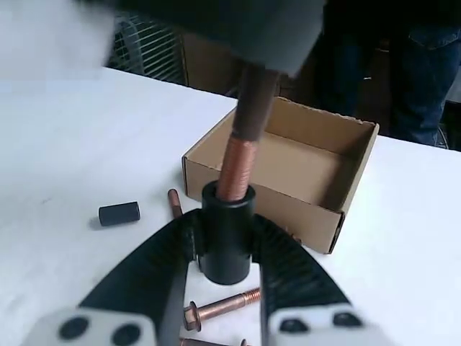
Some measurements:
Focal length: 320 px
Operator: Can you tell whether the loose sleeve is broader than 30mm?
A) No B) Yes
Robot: A
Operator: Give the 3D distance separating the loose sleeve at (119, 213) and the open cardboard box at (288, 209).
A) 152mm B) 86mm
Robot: A
